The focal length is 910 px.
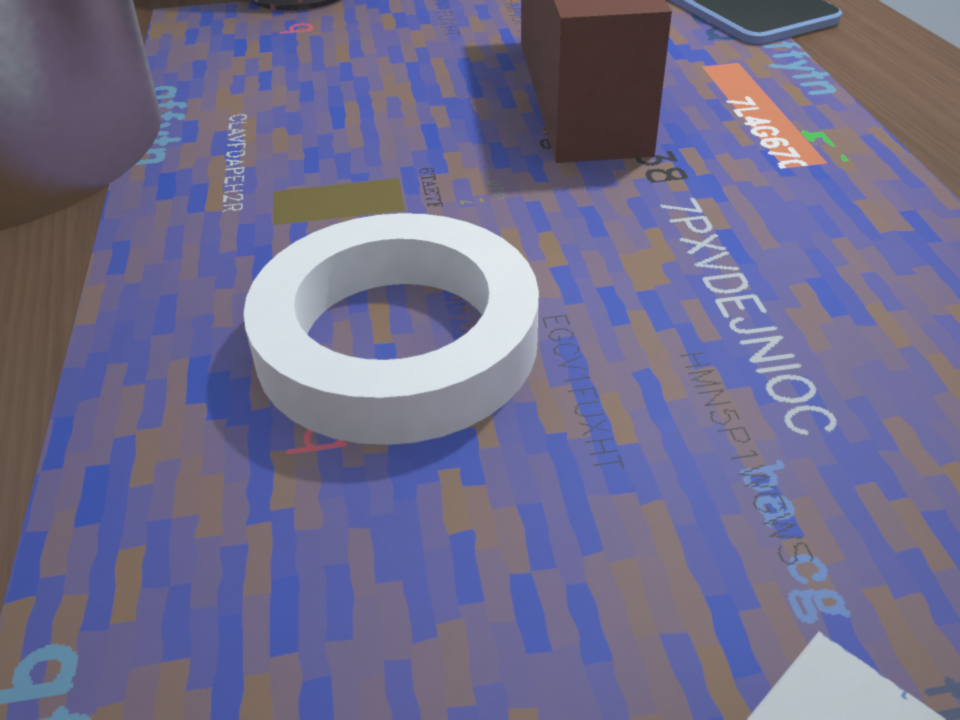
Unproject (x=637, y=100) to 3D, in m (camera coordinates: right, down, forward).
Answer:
(0.078, -0.129, 0.453)

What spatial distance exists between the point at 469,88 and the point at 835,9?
252 millimetres

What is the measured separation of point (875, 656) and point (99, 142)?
407mm

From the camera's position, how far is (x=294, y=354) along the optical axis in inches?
13.00

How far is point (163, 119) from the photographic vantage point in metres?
0.518

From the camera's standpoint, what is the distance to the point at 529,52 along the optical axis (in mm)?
544

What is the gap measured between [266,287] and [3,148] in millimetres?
161

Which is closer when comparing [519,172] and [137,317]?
[137,317]

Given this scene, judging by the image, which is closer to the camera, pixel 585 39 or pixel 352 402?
pixel 352 402

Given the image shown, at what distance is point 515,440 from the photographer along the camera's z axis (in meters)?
0.329

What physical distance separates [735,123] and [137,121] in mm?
321

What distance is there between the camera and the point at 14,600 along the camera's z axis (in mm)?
284

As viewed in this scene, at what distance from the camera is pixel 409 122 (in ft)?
1.670

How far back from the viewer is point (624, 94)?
450 millimetres

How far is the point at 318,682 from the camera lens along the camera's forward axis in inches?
10.29

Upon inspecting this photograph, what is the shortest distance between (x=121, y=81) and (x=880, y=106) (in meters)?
0.409

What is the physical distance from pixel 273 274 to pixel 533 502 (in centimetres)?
14.3

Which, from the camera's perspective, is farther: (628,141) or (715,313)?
(628,141)

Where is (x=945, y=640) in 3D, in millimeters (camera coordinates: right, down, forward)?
(136, 82, 267)

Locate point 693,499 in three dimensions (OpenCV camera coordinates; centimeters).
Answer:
(7.2, 4.7, 30.7)

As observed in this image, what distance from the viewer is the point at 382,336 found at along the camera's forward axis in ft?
1.225

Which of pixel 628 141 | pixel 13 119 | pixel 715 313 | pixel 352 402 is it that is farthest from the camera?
pixel 628 141

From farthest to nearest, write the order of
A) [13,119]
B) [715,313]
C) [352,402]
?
1. [13,119]
2. [715,313]
3. [352,402]
